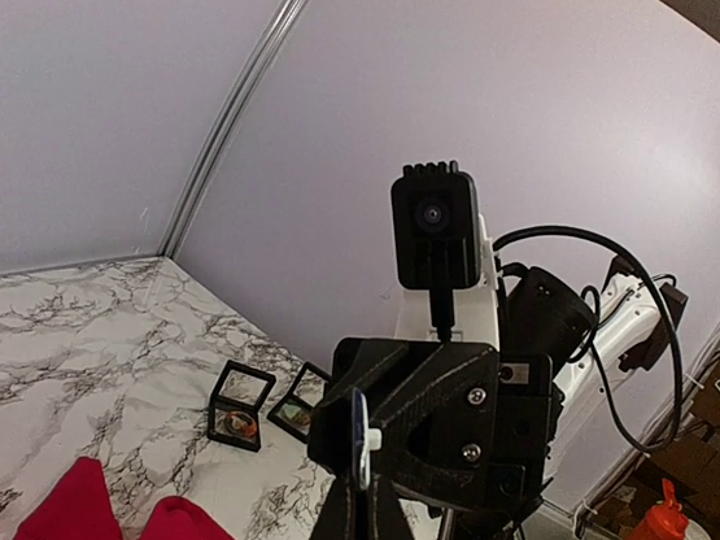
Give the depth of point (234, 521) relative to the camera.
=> About 39.7 centimetres.
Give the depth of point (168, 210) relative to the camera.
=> About 83.9 centimetres.
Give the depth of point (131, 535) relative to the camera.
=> About 31.2 centimetres.
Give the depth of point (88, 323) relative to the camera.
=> About 53.8 centimetres.
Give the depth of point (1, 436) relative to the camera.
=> About 30.7 centimetres.
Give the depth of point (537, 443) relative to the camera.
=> About 16.4 centimetres.
